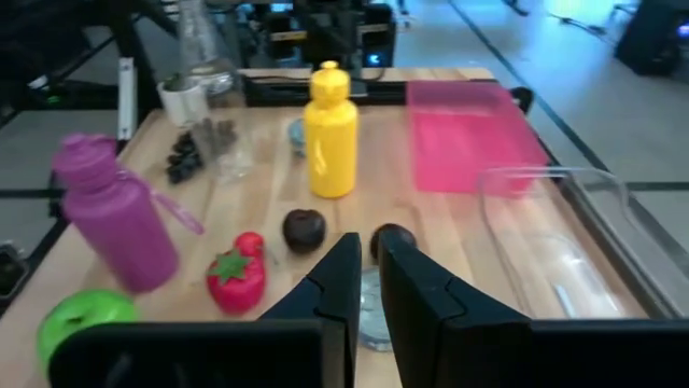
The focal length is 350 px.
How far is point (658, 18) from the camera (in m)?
2.747
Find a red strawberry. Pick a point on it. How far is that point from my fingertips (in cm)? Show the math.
Where the fingertips would meet: at (377, 251), depth ≈ 10.9 cm
Red strawberry: at (235, 276), depth ≈ 35.9 cm
Forward = object depth - fingertip depth = 35.9 - 10.9 = 25.0 cm
Right of the fingertips ≈ -12.1 cm
Down from the fingertips ≈ 6.8 cm
Distance = sqrt(forward^2 + right^2 + down^2) = sqrt(25.0^2 + (-12.1)^2 + 6.8^2) = 28.6 cm
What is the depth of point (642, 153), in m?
2.054
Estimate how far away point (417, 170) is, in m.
0.522
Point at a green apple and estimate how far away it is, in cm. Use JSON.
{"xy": [94, 307], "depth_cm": 32.4}
